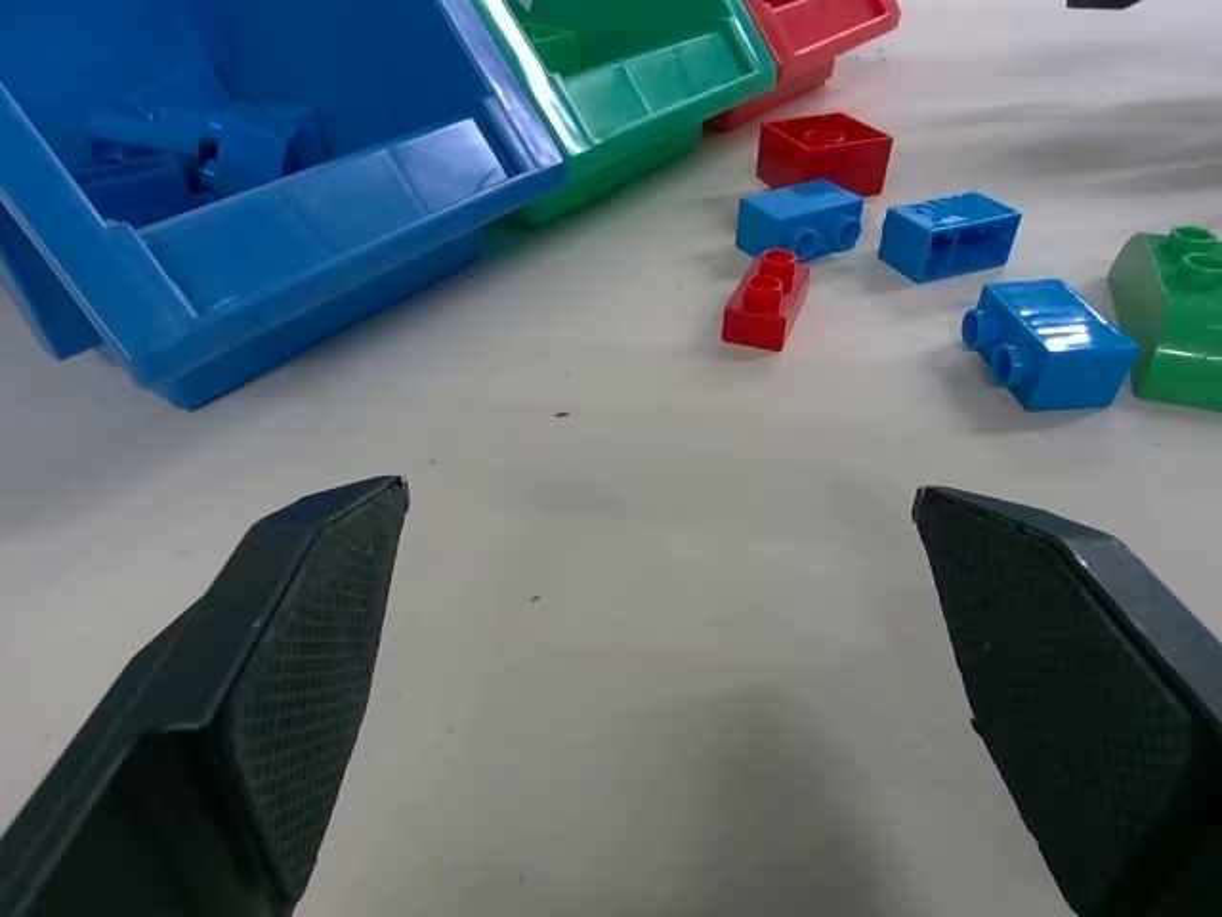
**If the green toy block located at x=1165, y=277 and the red block located at x=766, y=304 traded places, would the green toy block located at x=1165, y=277 end up to the right or left of the red block located at x=766, y=304?**
Left.

**Which side of the green toy block located at x=1165, y=277 is the midpoint between the red block located at x=766, y=304 and the green toy block located at x=1165, y=277, right or left?**
Left.

